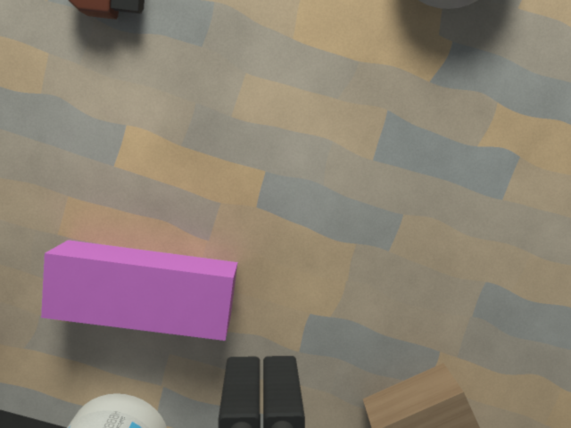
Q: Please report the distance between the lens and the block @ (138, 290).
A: roughly 21.3 cm
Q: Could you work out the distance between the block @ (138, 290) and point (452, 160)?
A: roughly 15.8 cm
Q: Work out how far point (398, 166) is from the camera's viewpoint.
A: roughly 22.9 cm
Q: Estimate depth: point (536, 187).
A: roughly 23.2 cm
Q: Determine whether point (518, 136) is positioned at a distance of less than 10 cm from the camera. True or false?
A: false
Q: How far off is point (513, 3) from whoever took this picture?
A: roughly 21.6 cm
